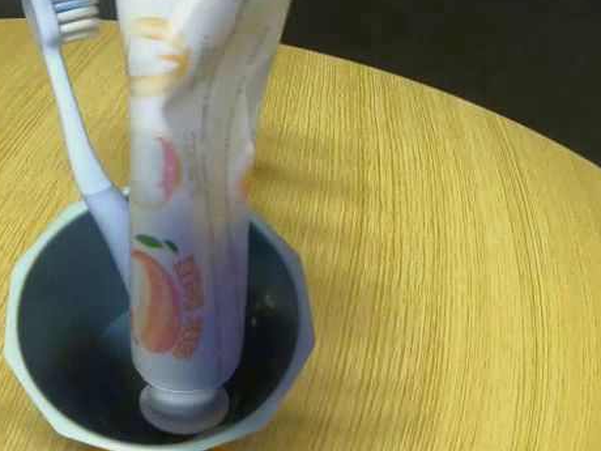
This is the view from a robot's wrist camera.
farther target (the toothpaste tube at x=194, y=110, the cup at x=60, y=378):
The cup
